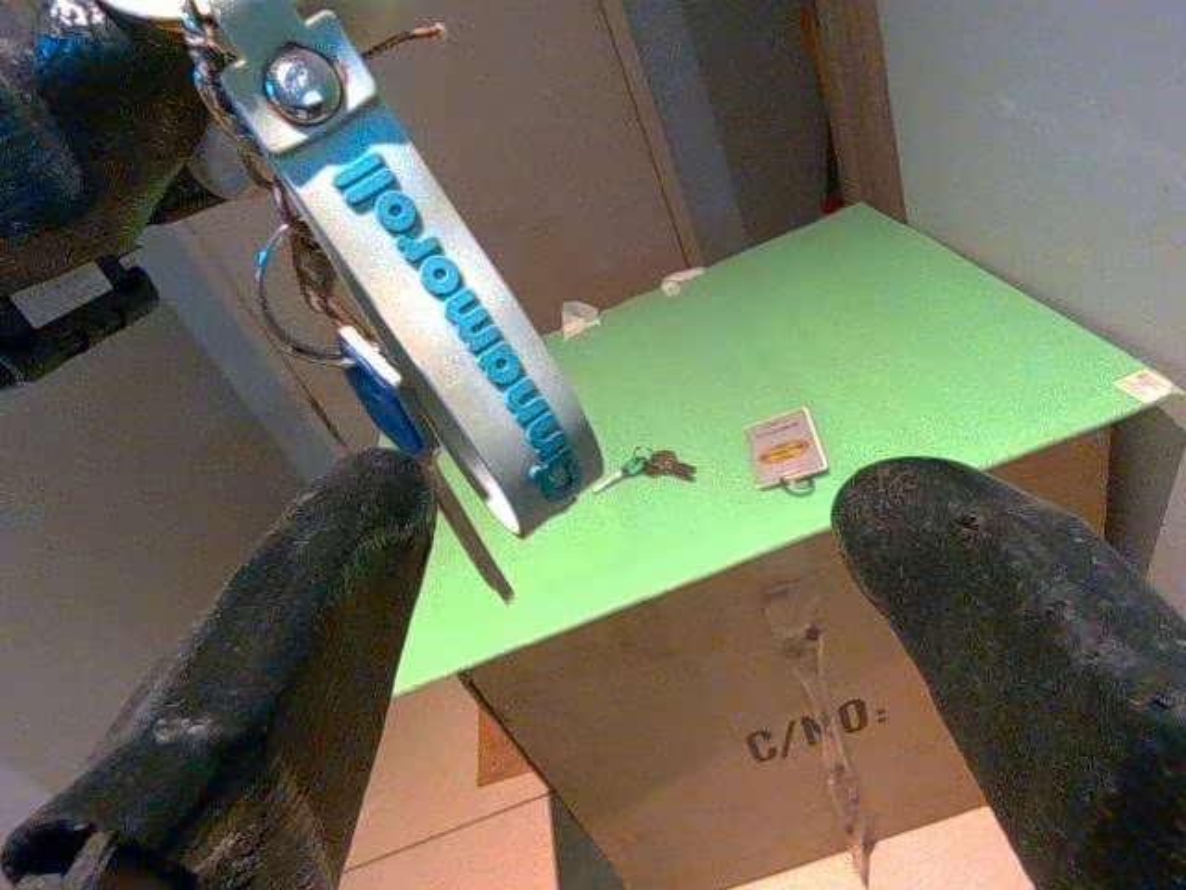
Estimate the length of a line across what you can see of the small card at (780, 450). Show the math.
Physical size ~ 5.2 cm
Opposite edges: (751, 460), (818, 438)
Size in pixels = sqrt((818 - 751)**2 + (460 - 438)**2) = 71 px
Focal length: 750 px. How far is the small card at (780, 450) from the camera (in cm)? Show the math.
Distance from the camera = focal length * physical size / size in pixels = 750 * 5.2 / 71 = 54.9 cm
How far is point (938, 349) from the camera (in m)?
0.603
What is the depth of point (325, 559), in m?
0.071
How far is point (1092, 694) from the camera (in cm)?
6.1
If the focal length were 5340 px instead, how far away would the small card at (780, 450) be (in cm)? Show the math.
Distance from the camera = focal length * physical size / size in pixels = 5340 * 5.2 / 71 = 391.1 cm
